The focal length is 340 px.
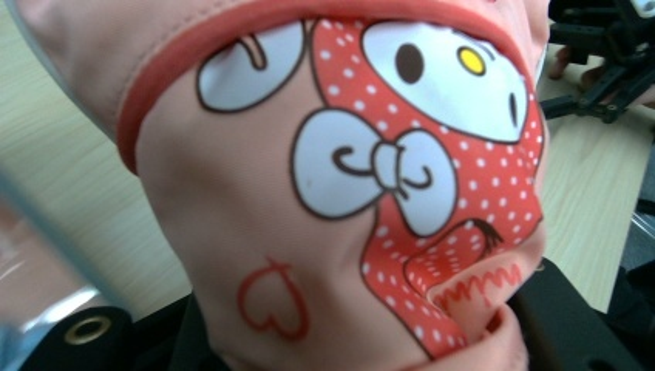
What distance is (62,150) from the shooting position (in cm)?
21.9

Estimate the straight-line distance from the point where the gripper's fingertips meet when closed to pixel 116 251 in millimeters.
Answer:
167

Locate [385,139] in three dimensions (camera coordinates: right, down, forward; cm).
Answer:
(0.9, -0.7, 5.4)

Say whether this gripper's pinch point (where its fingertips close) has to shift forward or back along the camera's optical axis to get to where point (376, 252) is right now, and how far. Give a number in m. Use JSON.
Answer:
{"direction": "back", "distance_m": 0.059}

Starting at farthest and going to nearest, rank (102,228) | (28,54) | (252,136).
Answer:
(28,54) → (102,228) → (252,136)

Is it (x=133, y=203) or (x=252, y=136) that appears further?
(x=133, y=203)

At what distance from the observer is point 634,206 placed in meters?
0.335

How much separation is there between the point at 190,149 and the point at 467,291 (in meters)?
0.055

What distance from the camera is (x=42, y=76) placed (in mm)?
237

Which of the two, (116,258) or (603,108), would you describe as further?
(603,108)

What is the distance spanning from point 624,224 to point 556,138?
0.338 ft

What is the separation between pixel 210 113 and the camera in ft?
0.173

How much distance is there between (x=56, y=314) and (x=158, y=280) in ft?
0.168

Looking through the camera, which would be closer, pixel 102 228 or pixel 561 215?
pixel 102 228

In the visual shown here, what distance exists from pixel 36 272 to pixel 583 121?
0.502 m

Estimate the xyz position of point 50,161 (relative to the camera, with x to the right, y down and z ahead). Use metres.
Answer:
(-0.179, -0.016, 0.214)

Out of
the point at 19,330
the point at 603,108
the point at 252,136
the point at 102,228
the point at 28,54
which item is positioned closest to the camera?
the point at 252,136

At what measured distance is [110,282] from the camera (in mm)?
195

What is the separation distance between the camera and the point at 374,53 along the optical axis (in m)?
0.055

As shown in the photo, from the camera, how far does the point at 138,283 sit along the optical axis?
0.198m

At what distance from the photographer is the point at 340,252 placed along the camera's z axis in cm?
5.2

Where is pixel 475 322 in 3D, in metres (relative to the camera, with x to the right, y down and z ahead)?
(0.027, 0.025, 0.062)

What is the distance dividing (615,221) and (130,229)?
416 mm

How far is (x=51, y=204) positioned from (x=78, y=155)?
0.036m

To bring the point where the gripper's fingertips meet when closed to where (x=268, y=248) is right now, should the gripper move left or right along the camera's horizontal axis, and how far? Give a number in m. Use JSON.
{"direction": "left", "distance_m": 0.019}

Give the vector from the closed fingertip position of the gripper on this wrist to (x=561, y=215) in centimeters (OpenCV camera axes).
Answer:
(20.5, 2.0, 19.2)

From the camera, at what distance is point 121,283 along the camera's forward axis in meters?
0.196
